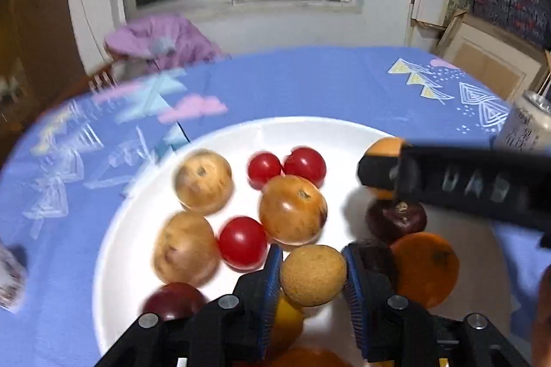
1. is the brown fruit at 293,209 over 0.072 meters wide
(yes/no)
No.
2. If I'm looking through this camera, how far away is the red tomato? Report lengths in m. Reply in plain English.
The camera is 0.144 meters from the red tomato.
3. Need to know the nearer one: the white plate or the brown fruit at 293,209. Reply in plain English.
The brown fruit is closer.
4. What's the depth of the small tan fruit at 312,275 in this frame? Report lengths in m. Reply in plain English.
Roughly 0.100 meters.
